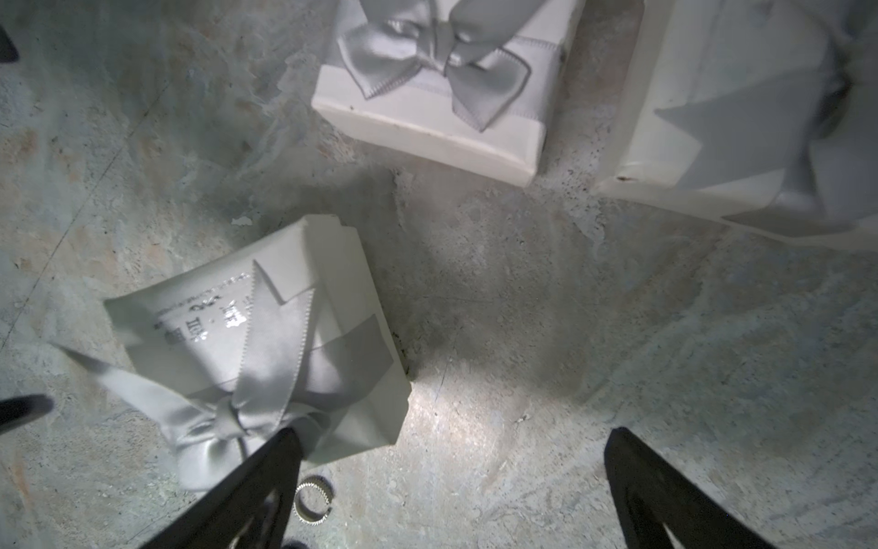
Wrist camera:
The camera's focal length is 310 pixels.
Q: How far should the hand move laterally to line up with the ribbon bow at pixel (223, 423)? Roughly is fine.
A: My estimate is 7 centimetres to the left.
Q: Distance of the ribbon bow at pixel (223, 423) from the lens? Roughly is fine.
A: It's roughly 10 centimetres from the lens.
